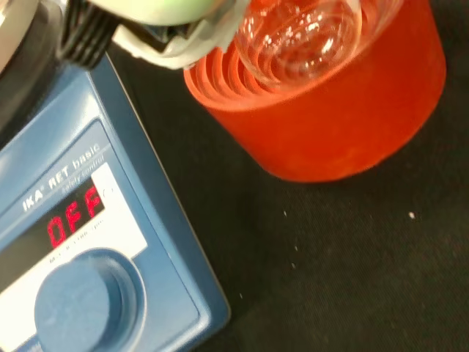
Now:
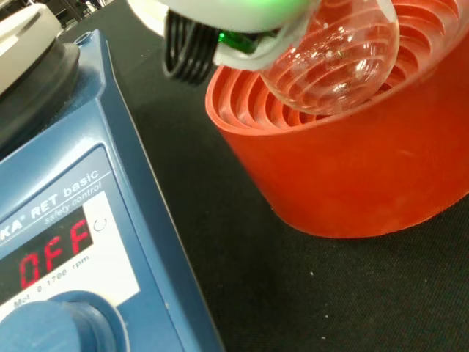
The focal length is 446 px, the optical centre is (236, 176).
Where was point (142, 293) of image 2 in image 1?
[149, 247]
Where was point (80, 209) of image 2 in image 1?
[90, 179]
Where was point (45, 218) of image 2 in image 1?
[62, 188]
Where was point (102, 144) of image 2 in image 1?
[98, 119]
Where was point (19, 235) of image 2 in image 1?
[42, 203]
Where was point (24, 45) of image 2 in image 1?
[11, 22]
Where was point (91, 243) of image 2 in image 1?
[103, 208]
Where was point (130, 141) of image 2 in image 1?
[122, 109]
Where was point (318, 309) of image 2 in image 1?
[289, 242]
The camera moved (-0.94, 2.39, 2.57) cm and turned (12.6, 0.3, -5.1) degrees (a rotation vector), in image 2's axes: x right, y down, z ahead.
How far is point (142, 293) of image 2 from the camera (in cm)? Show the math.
In image 1: (149, 247)
Lens distortion: small
With the camera's turn undone = (149, 247) rotated by (-12.6, -0.3, 5.1) degrees = (130, 344)
Disparity in y = 344 - 293 = 51 px
Pixels from centre = 344 - 176 = 168 px
Depth = (focal length * move down - pixels from centre * move ahead) / disparity = (446 * 2.39 - 168 * 2.57) / 51 = (1065.94 - 431.76) / 51 = 634.18 / 51 = 12.4 cm
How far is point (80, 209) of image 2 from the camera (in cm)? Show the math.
In image 1: (90, 179)
Lens distortion: small
With the camera's turn undone = (90, 179) rotated by (-12.6, -0.3, 5.1) degrees = (80, 265)
Disparity in y = 265 - 209 = 56 px
Pixels from centre = 265 - 176 = 89 px
Depth = (focal length * move down - pixels from centre * move ahead) / disparity = (446 * 2.39 - 89 * 2.57) / 56 = (1065.94 - 228.73) / 56 = 837.21 / 56 = 15.0 cm
